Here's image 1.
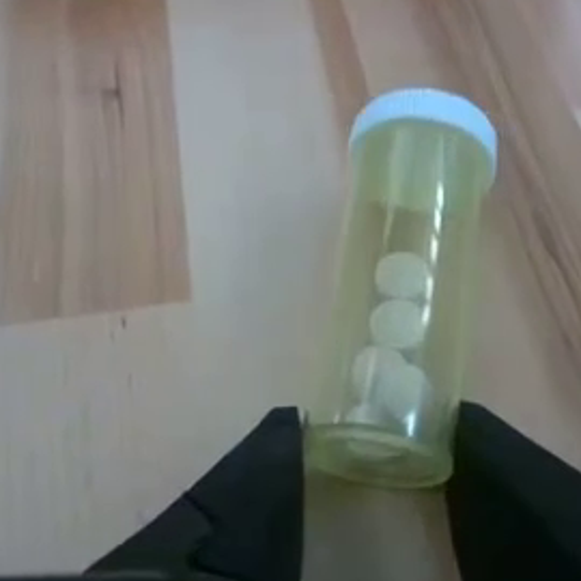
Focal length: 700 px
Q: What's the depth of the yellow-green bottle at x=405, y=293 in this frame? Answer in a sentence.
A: The yellow-green bottle at x=405, y=293 appears at a camera distance of 11.1 cm.
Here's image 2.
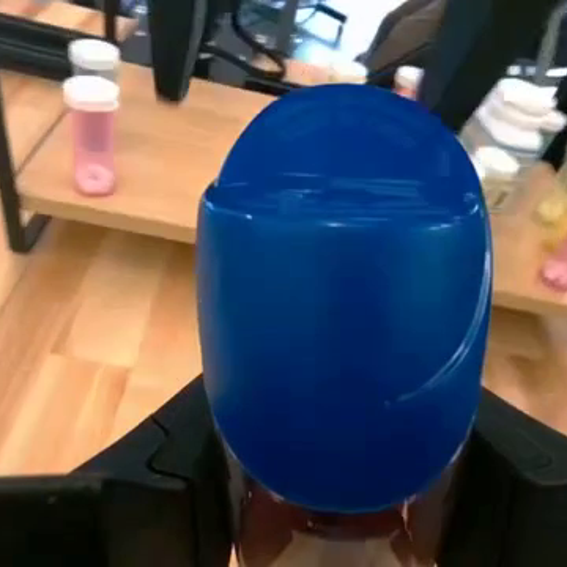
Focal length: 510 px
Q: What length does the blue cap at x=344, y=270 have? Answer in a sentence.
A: Based on the photo, the length of the blue cap at x=344, y=270 is estimated at 6.0 cm.
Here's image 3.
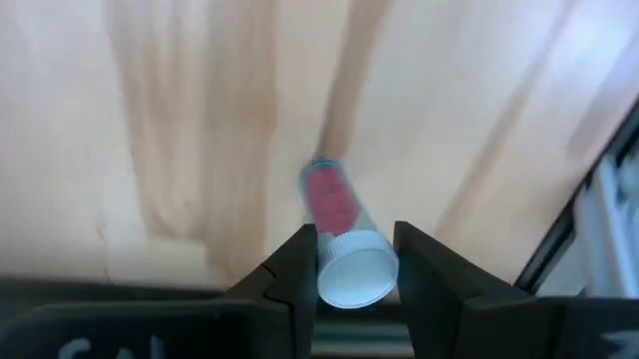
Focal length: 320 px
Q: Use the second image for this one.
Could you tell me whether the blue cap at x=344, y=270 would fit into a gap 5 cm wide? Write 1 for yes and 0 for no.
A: 1
